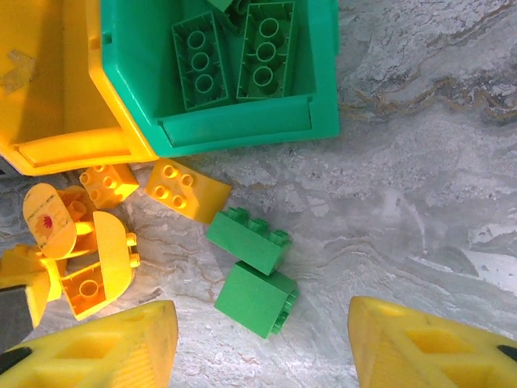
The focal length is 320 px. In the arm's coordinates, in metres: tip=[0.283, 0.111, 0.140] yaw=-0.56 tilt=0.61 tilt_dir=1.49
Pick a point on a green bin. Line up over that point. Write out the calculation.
Green bin: at (243, 129)
Spot straight below the gripper: (319, 262)
Offset right in the picture ≈ -0.036 m
Offset up in the picture ≈ 0.082 m
Picture right, in the arm's axes = (cos(yaw), sin(yaw)) = (cos(-0.56), sin(-0.56)) = (0.847, -0.531)
Picture up, in the arm's axes = (-sin(yaw), cos(yaw)) = (0.531, 0.847)
Move = offset right × picture right + offset up × picture up = -0.036 × (0.847, -0.531) + 0.082 × (0.531, 0.847) = (0.013, 0.089) m
Goal = tip + move = (0.283, 0.111) + (0.013, 0.089) = (0.296, 0.200) m
Distance to move = √(0.013² + 0.089²) = 0.090 m
Lined up already (within 0.02 m)? 0.090 ≥ 0.02, so no
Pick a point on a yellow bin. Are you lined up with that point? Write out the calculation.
Yellow bin: at (48, 149)
Spot straight below the gripper: (319, 262)
Offset right in the picture ≈ -0.184 m
Offset up in the picture ≈ 0.081 m
Picture right, in the arm's axes = (cos(yaw), sin(yaw)) = (cos(-0.56), sin(-0.56)) = (0.847, -0.531)
Picture up, in the arm's axes = (-sin(yaw), cos(yaw)) = (0.531, 0.847)
Move = offset right × picture right + offset up × picture up = -0.184 × (0.847, -0.531) + 0.081 × (0.531, 0.847) = (-0.113, 0.166) m
Goal = tip + move = (0.283, 0.111) + (-0.113, 0.166) = (0.170, 0.277) m
Distance to move = √((-0.113)² + 0.166²) = 0.201 m
Lined up (within 0.02 m)? 0.201 ≥ 0.02, so no
